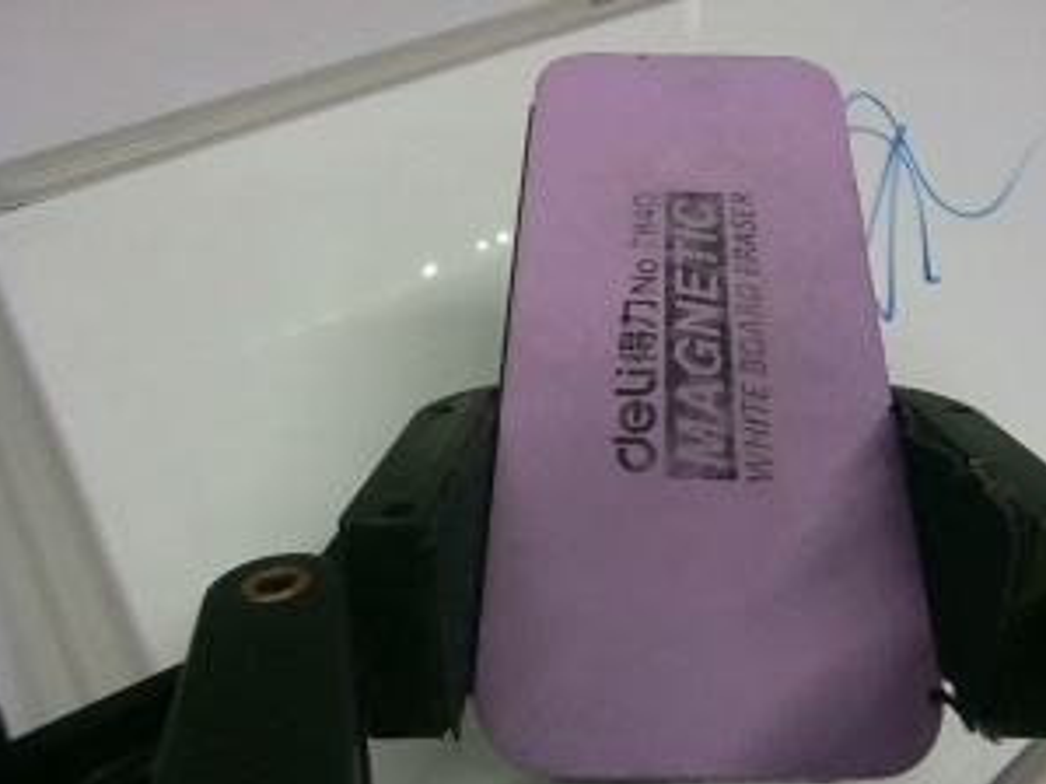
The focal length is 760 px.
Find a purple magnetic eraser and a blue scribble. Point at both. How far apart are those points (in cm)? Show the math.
Purple magnetic eraser: at (708, 642), depth: about 7.8 cm
Blue scribble: at (900, 162), depth: about 23.2 cm
Difference in the image plane: about 12.8 cm
Depth difference = 23.2 - 7.8 = 15.4 cm
Total distance = sqrt(difference in the image plane^2 + depth difference^2) = sqrt(12.8^2 + 15.4^2) = 20.0 cm
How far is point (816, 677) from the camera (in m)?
0.078
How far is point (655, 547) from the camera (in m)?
0.082
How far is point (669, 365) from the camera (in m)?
0.091
